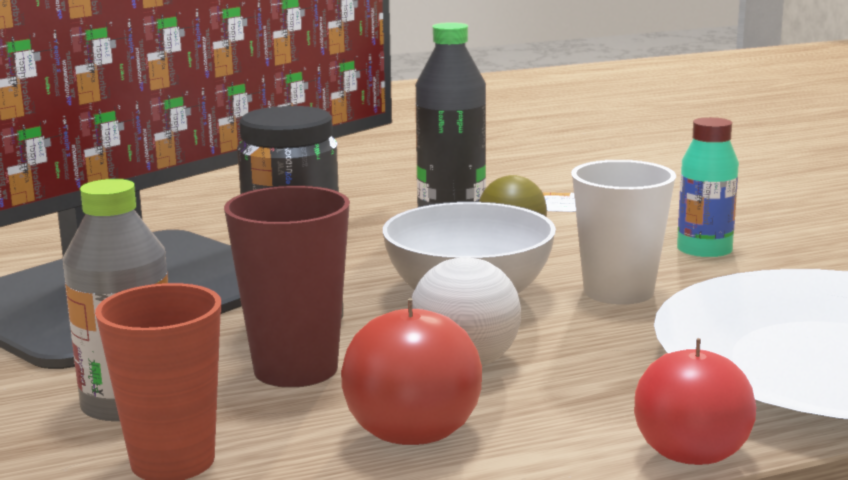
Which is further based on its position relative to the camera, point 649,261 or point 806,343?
point 649,261

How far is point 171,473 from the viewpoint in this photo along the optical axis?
65.6cm

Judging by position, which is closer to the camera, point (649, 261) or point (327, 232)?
point (327, 232)

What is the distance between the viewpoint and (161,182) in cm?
91.3

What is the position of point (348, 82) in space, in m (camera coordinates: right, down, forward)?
(-0.063, -0.132, 1.033)

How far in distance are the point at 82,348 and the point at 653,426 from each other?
32.9 cm

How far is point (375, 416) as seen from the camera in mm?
664

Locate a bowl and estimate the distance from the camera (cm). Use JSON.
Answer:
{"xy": [470, 239], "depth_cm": 94.8}

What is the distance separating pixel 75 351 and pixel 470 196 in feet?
1.434

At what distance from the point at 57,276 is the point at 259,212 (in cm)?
22.9

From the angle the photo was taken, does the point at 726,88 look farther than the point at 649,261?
Yes

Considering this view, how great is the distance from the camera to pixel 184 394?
0.640 metres

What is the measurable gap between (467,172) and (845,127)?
529 mm

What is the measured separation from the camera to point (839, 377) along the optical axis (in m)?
0.758

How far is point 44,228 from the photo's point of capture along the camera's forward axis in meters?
1.069

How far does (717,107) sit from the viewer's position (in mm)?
1464

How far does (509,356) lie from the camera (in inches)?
31.64

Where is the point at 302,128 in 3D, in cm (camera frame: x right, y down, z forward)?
(-7.8, -7.1, 78.7)
